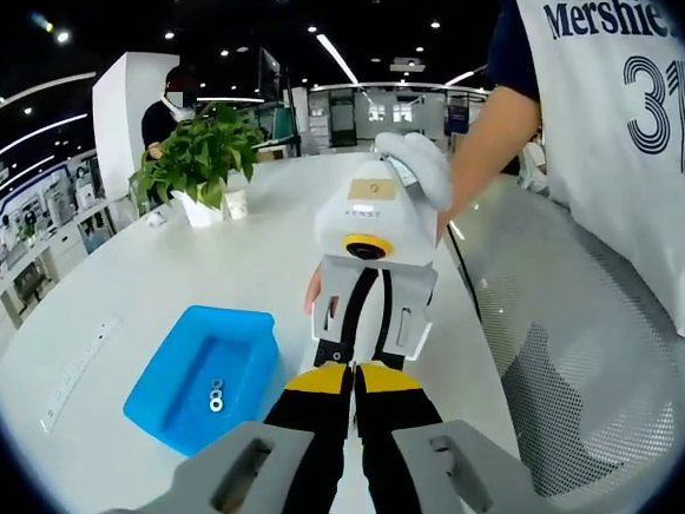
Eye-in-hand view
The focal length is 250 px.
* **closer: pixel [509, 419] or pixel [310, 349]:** pixel [509, 419]
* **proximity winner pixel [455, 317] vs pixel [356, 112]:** pixel [455, 317]
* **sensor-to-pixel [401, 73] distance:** 433.1 centimeters
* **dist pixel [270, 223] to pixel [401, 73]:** 563.8 centimeters
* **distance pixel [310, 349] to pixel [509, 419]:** 22.6 centimeters
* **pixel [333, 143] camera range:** 525.4 centimeters
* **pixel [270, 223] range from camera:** 60.4 centimeters
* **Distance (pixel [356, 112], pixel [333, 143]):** 89.7 centimeters
